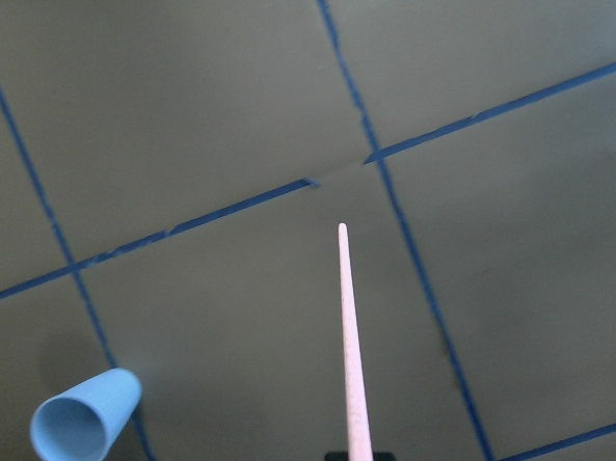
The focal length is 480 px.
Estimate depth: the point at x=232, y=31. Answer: Approx. 22 inches
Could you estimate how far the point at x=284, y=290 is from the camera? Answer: Approx. 23 inches
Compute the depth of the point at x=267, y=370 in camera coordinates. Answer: Approx. 23 inches
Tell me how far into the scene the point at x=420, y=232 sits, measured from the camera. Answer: Approx. 22 inches
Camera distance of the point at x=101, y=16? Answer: Approx. 22 inches
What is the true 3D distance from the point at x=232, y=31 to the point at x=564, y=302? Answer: Approx. 19 inches
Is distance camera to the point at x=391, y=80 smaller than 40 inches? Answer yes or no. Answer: Yes
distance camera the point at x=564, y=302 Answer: Approx. 22 inches
